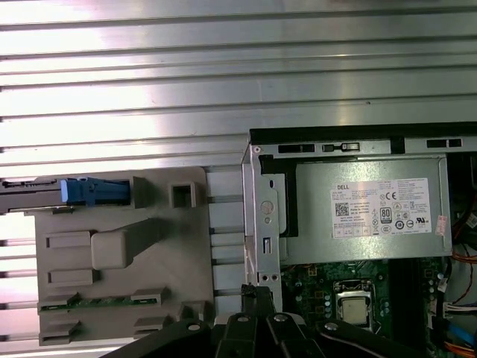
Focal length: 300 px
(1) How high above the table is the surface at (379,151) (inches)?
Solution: It's 6.6 in up.
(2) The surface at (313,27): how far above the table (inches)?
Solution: It's 0.0 in up.
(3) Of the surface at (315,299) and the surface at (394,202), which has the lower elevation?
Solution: It's the surface at (315,299).
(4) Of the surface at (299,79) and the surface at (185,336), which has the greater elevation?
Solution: It's the surface at (185,336).
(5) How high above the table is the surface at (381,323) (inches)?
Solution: It's 0.7 in up.
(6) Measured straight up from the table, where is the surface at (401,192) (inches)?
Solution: Its height is 6.2 in.
